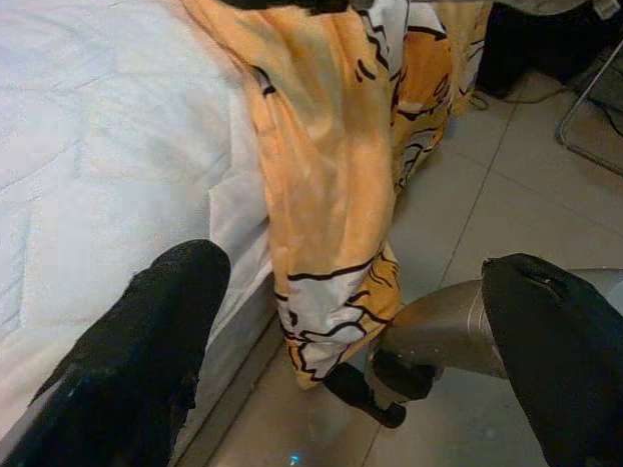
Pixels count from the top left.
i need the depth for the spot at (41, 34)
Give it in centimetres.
34.8 centimetres
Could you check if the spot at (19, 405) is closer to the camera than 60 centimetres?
yes
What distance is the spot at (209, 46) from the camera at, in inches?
13.8 inches
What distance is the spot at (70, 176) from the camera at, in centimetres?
28.8 centimetres
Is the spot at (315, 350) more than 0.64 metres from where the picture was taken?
no
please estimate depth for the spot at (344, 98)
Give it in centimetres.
39.8 centimetres
